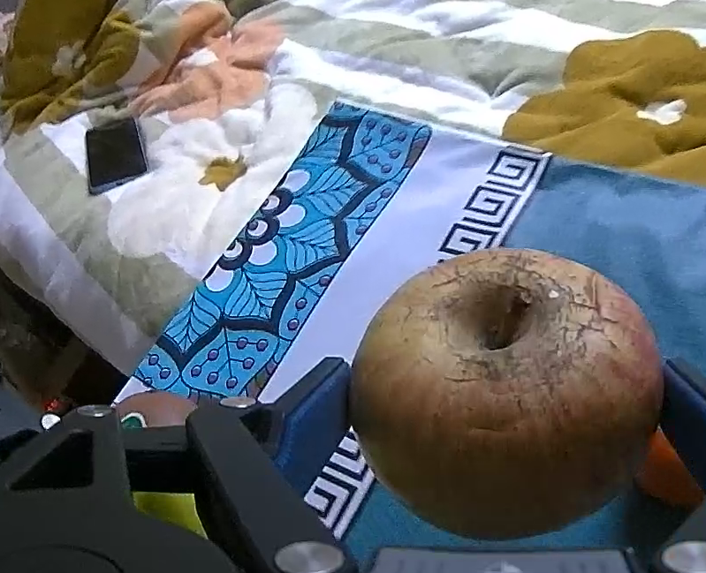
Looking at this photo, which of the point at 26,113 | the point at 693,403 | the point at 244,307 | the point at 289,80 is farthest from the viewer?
the point at 26,113

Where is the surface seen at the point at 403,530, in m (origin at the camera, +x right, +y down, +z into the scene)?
(0.014, 0.085, 0.218)

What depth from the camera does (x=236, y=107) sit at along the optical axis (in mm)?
776

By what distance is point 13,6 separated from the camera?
1012mm

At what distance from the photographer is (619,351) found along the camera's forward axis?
0.369 feet

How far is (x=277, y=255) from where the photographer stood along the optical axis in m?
0.314

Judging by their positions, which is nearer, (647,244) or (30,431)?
(30,431)

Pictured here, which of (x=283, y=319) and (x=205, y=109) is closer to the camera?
(x=283, y=319)

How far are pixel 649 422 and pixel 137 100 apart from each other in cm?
86.6

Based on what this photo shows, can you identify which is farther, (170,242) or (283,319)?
(170,242)

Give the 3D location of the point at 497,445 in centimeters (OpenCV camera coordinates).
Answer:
(2.4, 2.8, 10.9)

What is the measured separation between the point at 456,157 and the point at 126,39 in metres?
0.693

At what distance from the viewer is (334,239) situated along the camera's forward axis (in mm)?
308

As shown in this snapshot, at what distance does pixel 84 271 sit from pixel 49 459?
2.087 feet

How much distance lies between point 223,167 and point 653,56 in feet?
1.548

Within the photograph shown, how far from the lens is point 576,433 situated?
0.107 meters

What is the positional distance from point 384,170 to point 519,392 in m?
0.230

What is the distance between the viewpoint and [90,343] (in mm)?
673

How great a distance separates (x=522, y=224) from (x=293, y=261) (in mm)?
107

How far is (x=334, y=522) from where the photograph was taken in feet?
0.747

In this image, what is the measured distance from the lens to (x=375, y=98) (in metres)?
0.700

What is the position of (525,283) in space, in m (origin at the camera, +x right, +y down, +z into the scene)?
(0.034, 0.000, 0.126)

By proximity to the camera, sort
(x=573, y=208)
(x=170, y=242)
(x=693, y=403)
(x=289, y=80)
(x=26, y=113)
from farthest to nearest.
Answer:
(x=26, y=113) > (x=289, y=80) > (x=170, y=242) > (x=573, y=208) > (x=693, y=403)
